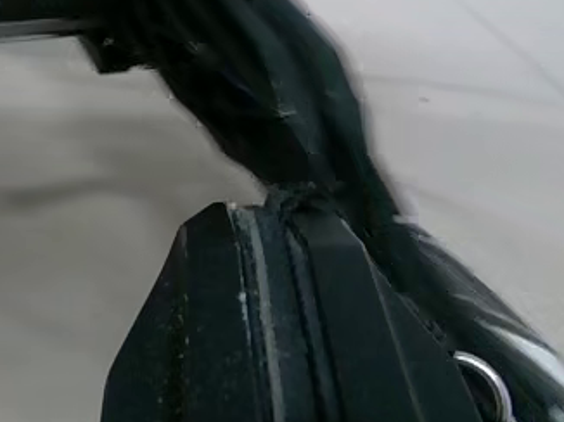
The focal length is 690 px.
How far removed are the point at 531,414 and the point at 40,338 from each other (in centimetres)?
13.9

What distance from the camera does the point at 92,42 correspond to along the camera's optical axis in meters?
0.166

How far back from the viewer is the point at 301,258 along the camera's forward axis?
0.075m

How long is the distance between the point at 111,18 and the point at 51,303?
0.278ft

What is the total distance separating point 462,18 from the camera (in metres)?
0.432

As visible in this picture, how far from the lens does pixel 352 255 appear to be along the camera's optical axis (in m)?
0.075

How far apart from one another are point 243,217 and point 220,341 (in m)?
0.020

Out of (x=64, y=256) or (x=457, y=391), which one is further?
(x=64, y=256)

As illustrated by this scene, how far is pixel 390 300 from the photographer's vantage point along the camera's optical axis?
73 millimetres

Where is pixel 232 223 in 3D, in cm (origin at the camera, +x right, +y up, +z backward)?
(-0.6, -0.1, -8.0)

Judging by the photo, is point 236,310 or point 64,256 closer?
point 236,310

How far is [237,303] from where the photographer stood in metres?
0.068

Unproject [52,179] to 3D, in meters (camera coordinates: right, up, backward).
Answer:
(-0.079, 0.011, -0.229)

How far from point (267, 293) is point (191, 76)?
0.083 m

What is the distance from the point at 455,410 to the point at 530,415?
0.067ft

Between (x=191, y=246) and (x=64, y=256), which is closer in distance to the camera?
(x=191, y=246)

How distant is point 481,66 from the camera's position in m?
0.388

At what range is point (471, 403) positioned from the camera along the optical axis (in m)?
0.066

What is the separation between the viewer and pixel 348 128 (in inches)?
5.02

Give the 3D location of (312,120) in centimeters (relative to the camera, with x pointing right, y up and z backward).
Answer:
(0.5, 1.7, -12.8)

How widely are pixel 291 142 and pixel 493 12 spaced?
0.373m
